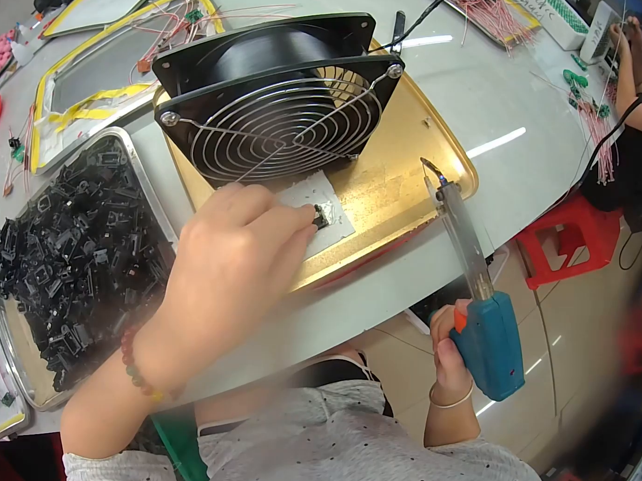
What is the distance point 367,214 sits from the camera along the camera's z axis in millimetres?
222

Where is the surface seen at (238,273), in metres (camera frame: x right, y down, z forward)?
(-0.040, 0.016, 0.134)

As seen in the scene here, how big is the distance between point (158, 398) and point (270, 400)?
311 mm

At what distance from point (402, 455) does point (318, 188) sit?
0.27 meters

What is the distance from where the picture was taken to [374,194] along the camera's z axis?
0.23 metres

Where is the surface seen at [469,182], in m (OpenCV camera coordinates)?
(0.138, -0.053, 0.235)

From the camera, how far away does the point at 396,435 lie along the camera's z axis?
0.28 meters

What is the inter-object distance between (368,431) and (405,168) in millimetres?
284

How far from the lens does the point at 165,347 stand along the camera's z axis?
14.3 centimetres

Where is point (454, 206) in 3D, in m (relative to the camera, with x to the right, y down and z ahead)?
(0.086, -0.022, 0.169)

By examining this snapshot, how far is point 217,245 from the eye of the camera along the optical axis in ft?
0.43

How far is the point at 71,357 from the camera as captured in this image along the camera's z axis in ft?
0.62

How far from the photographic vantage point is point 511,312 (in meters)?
0.16

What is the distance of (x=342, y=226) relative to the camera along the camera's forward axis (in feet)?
0.71

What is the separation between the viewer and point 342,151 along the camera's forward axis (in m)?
0.20
